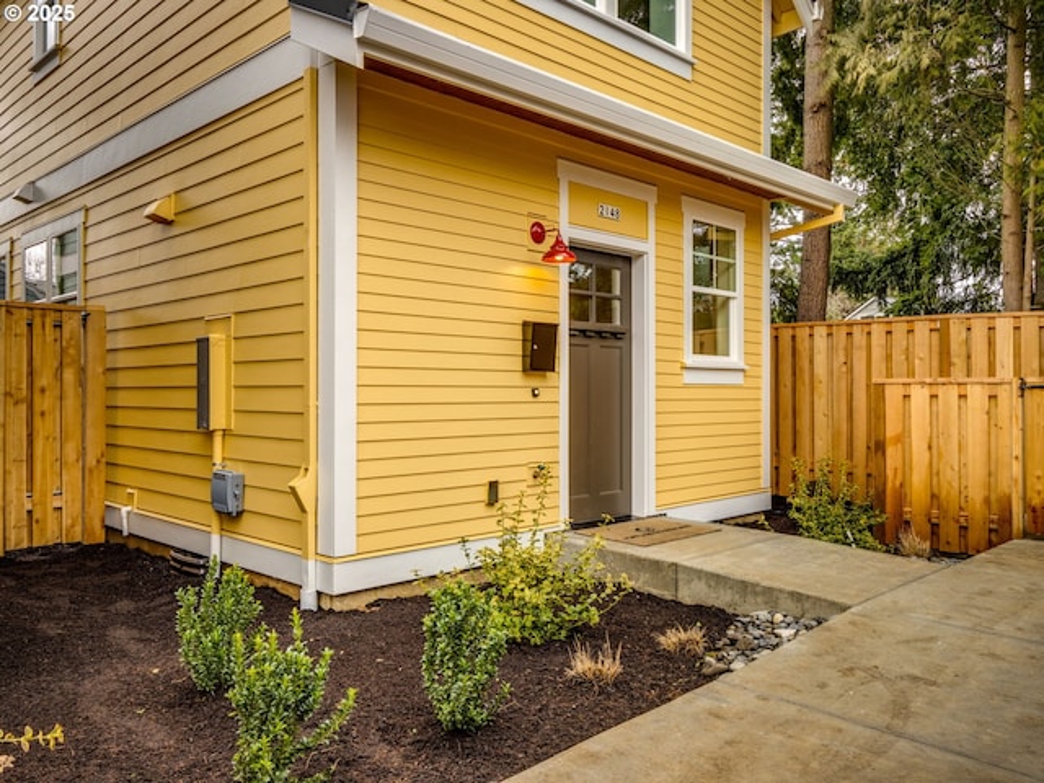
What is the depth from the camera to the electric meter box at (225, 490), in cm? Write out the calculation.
Edges: (227, 469), (227, 516)
Real size across the view ≈ 31.7 cm
Size in the image = 516 − 469 = 47 px
Focal length ≈ 760 px
Depth = focal length × real size ÷ size in the image = 760 × 31.7 ÷ 47 = 512.6 cm
